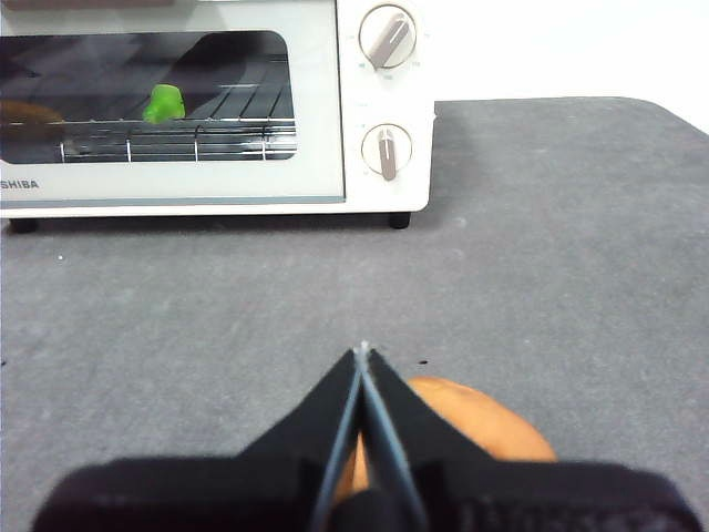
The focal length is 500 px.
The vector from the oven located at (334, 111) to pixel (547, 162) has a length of 28.3 cm.
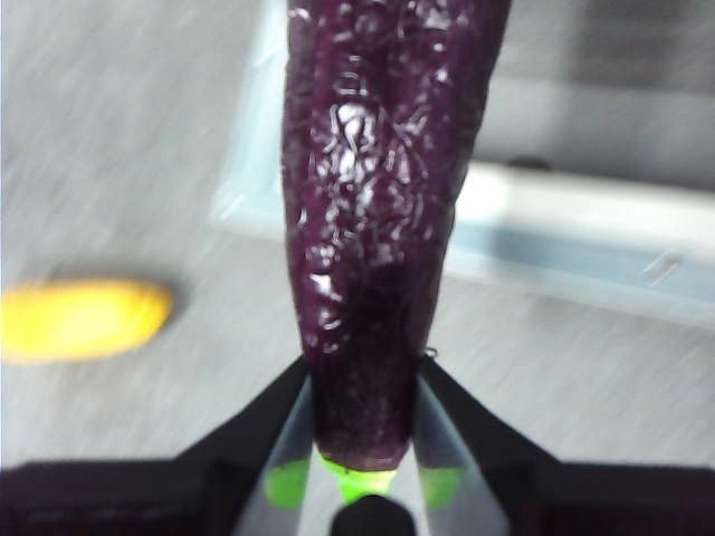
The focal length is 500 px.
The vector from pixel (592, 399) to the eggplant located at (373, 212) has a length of 18.9 cm.
